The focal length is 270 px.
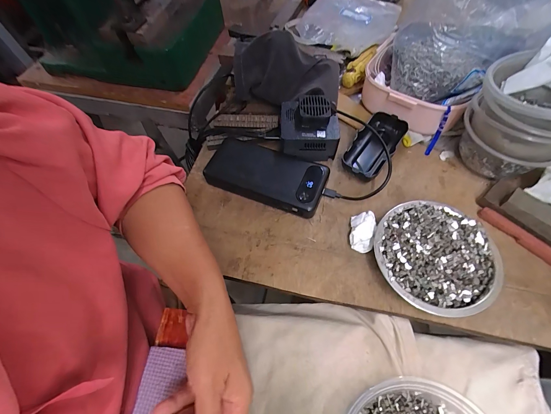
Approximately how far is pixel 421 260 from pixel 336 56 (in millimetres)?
355

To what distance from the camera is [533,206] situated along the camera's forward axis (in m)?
0.302

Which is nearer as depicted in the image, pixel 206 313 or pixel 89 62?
pixel 206 313

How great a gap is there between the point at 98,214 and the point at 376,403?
30.3 centimetres

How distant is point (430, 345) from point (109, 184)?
1.214ft

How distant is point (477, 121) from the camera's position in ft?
1.033

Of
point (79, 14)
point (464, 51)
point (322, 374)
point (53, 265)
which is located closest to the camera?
point (53, 265)

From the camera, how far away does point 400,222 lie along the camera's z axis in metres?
0.301

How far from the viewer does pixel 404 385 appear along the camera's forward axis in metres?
0.234

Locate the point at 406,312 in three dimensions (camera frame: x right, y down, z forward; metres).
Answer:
(0.134, 0.108, 0.280)

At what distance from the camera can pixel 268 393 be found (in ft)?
0.898

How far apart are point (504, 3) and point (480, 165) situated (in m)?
0.304

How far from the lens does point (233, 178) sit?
34.0cm

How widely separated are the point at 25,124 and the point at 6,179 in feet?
0.125

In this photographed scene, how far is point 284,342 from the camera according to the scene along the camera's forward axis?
297 mm

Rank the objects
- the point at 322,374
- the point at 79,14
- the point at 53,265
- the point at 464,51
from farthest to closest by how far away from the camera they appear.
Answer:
1. the point at 79,14
2. the point at 464,51
3. the point at 322,374
4. the point at 53,265

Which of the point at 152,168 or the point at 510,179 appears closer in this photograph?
the point at 152,168

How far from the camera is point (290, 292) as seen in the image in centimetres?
29.9

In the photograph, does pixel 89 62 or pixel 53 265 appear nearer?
pixel 53 265

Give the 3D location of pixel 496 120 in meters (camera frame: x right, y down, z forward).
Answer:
(0.234, -0.091, 0.288)

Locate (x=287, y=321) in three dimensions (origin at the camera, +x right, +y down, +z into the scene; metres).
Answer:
(0.014, 0.132, 0.315)

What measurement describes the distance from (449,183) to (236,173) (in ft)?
0.906

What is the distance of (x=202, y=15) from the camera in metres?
0.481
